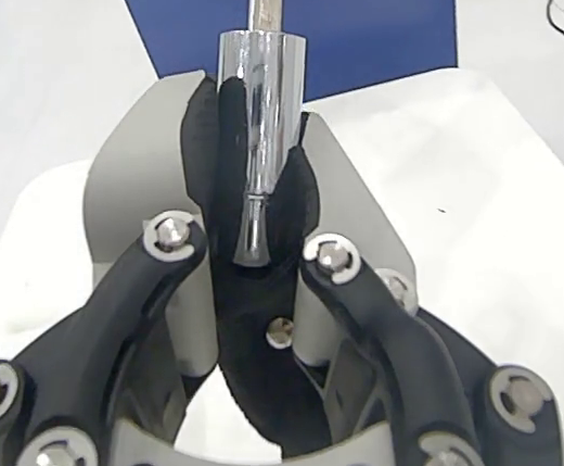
Please report the distance between the lens and point (37, 212). Use centimetres.
=> 62.0 centimeters
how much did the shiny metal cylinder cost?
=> can't tell from the photo
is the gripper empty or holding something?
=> holding something
Checking: how far is the point @ (270, 118) from my camera right now, in centimetres?
=> 10.4 centimeters
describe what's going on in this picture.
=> a gripper with grey and black fingers is holding a shiny chrome cylinder with a narrower end. behind it there's a white surface and a flat blue area near the top. round metal pivots show on the gripper's black linkages.
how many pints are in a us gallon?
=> 8 pints
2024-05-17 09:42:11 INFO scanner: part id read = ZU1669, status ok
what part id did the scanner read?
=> ZU1669
